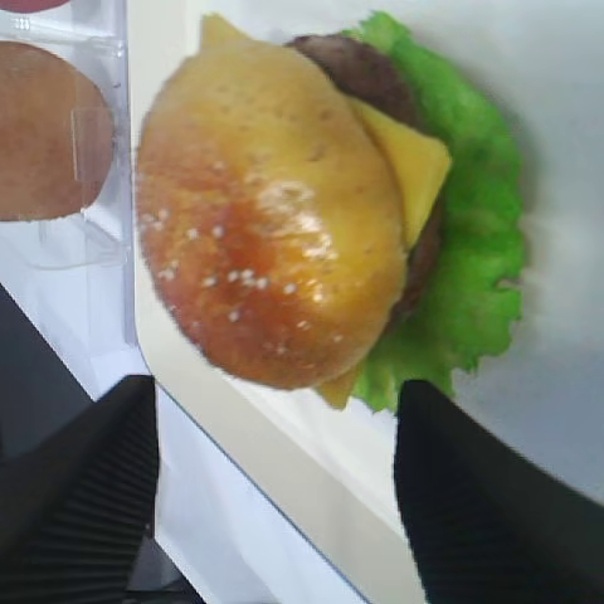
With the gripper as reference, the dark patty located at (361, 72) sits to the right.
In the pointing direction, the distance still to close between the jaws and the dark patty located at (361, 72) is 2.1 inches.
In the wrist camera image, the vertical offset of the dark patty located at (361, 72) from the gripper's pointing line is 2.4 inches up.
